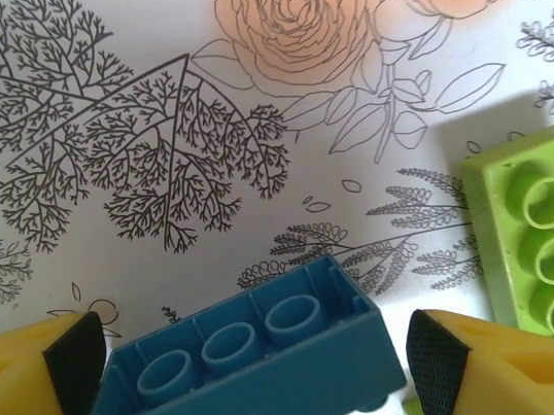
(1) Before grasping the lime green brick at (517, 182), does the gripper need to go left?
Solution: No
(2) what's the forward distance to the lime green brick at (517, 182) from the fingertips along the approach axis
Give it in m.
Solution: 0.021 meters.
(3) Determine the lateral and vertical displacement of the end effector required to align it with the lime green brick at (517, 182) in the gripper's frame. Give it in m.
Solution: Move the gripper 0.066 meters to the right and 0.028 meters up.
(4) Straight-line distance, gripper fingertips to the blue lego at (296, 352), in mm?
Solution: 20 millimeters from the fingertips.
